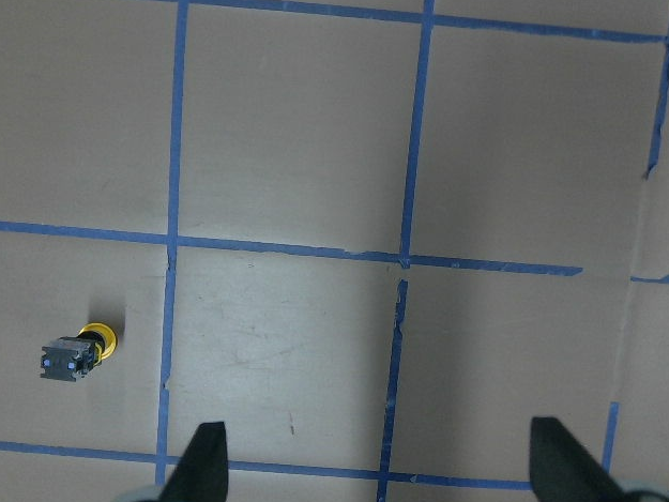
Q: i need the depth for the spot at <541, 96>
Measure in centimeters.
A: Estimated at 49.7 cm.
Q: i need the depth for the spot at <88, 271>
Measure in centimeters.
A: Estimated at 51.6 cm.
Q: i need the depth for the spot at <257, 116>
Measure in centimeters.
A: Estimated at 49.9 cm.
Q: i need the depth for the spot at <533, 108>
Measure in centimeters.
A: Estimated at 49.8 cm.
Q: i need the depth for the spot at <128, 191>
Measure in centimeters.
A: Estimated at 50.7 cm.
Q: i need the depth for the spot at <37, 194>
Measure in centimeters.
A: Estimated at 50.7 cm.
